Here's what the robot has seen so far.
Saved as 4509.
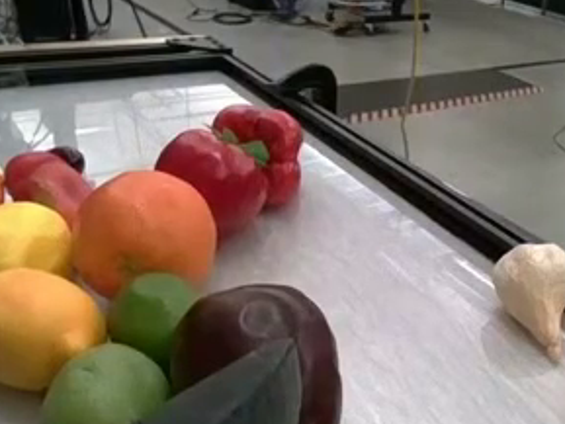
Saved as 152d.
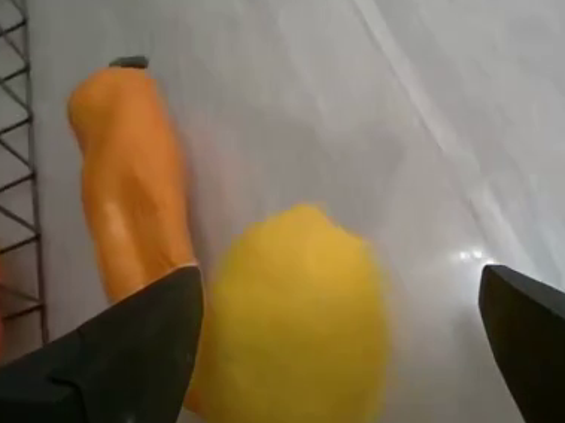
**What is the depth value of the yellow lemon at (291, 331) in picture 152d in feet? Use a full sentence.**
Seen from the camera, the yellow lemon at (291, 331) in picture 152d lies at a depth of 0.4 ft.

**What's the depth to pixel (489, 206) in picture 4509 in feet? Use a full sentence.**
The distance between the lens and pixel (489, 206) in picture 4509 is 7.8 ft.

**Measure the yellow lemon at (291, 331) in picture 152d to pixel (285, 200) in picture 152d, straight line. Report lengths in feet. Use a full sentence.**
Pixel (285, 200) in picture 152d lies at a distance from the yellow lemon at (291, 331) in picture 152d of about 0.2 ft.

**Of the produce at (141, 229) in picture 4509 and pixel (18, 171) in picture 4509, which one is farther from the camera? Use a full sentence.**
Between pixel (18, 171) in picture 4509 and the produce at (141, 229) in picture 4509, the more distant from the lens is pixel (18, 171) in picture 4509.

